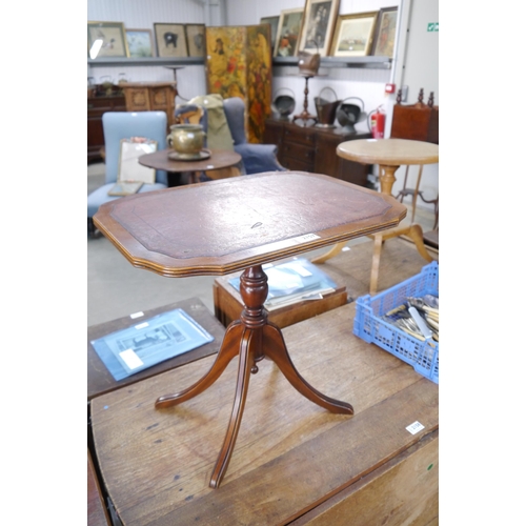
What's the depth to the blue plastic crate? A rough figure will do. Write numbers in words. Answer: five feet
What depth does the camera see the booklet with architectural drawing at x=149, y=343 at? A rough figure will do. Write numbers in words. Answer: five feet
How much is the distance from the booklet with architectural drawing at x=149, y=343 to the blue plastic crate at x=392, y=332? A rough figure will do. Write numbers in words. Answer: two feet
